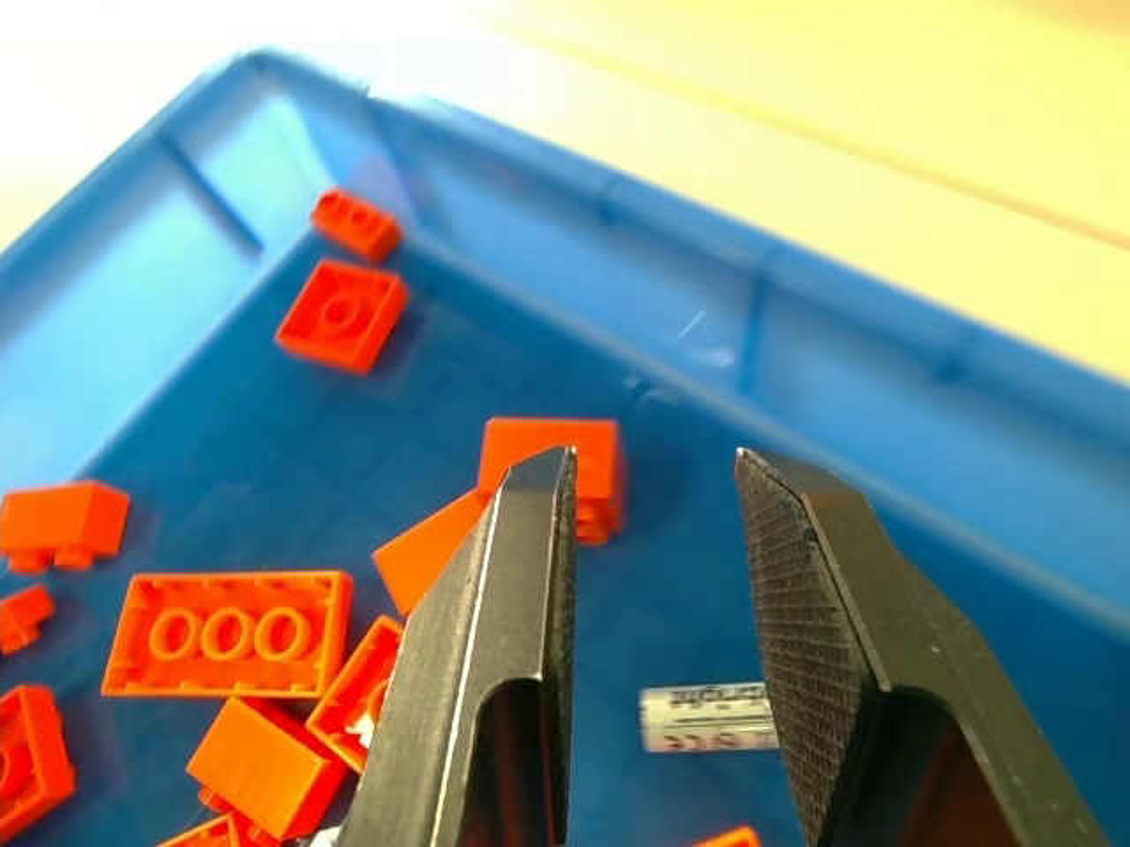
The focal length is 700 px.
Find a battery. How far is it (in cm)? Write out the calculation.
Pixel: (707, 717)
Opposite edges: (706, 686), (710, 751)
Span in the image = sqrt((710 - 706)**2 + (751 - 686)**2) = 65 px
Physical span ~ 1.3 cm
Depth = focal length * physical span / span in the image = 700 * 1.3 / 65 = 14.0 cm
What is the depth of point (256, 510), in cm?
19.7
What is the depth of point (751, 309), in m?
0.147
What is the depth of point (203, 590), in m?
0.180
